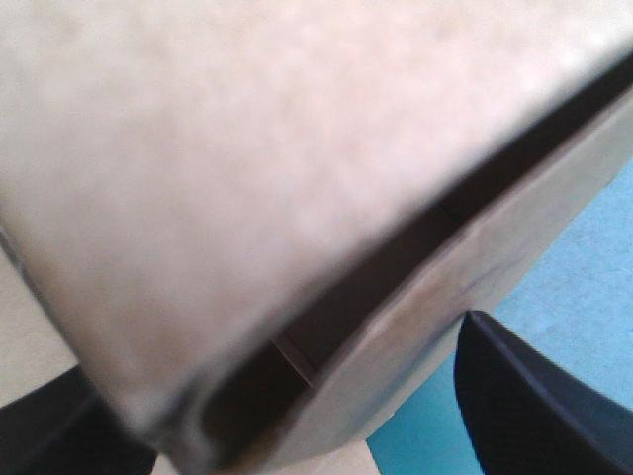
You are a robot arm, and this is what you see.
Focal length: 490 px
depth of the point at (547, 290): 22.6 cm
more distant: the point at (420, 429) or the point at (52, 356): the point at (52, 356)
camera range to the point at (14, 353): 25.4 cm
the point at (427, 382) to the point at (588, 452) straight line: 15.8 cm
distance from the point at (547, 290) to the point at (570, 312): 1.3 cm
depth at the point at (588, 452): 6.7 cm
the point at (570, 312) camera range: 22.2 cm
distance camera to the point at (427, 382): 21.9 cm
